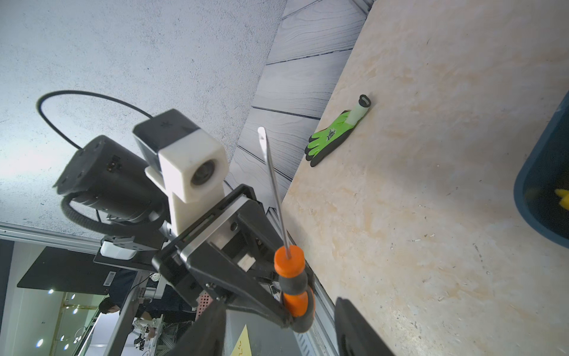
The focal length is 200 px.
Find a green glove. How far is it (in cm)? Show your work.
Position in the image: (335, 135)
Edge pixels: (305, 157), (371, 101)
Size in pixels = sqrt((371 - 305)^2 + (157 - 101)^2) = 87 px
True size ≈ 23.3 cm
Depth = focal length * true size / size in pixels = 200 * 23.3 / 87 = 53.6 cm
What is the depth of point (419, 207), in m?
0.32
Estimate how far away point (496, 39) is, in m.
0.30
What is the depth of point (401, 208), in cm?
34.4
